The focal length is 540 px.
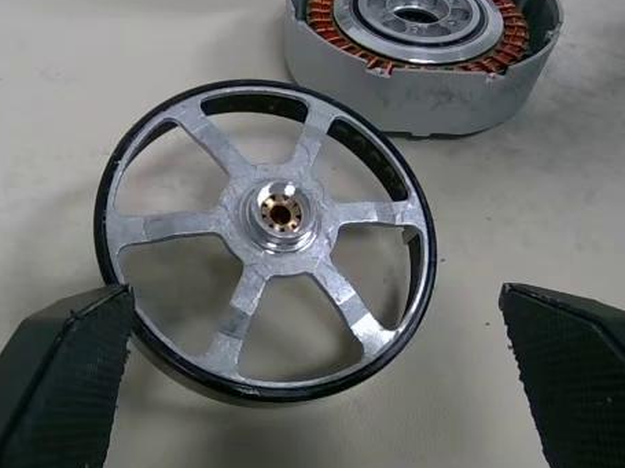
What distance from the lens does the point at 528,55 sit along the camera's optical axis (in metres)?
0.190

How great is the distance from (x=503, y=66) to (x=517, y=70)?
1.3 centimetres

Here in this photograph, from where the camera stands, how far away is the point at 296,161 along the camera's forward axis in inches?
5.18

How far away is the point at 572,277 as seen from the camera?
155 mm

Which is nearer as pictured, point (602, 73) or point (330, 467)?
point (330, 467)

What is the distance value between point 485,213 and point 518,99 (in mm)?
43

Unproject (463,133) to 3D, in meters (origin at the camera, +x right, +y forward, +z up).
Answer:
(0.050, 0.184, 0.033)

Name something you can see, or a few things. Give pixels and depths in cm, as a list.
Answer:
- round grey motor housing (423, 40): 18.3 cm
- shiny silver spoked rotor (268, 254): 12.1 cm

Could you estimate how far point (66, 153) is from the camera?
0.170 metres

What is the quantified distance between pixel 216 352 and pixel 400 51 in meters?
0.118

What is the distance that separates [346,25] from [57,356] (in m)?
0.156

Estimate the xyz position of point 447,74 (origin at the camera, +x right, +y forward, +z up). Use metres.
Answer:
(0.039, 0.163, 0.047)

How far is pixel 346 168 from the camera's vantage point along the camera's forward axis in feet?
0.588

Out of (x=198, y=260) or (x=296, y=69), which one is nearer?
(x=198, y=260)

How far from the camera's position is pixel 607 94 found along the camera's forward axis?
0.684 feet

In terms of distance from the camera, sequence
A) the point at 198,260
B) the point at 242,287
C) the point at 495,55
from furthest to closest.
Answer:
the point at 495,55, the point at 198,260, the point at 242,287

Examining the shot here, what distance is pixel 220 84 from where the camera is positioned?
5.52 inches

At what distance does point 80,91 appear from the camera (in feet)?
0.618
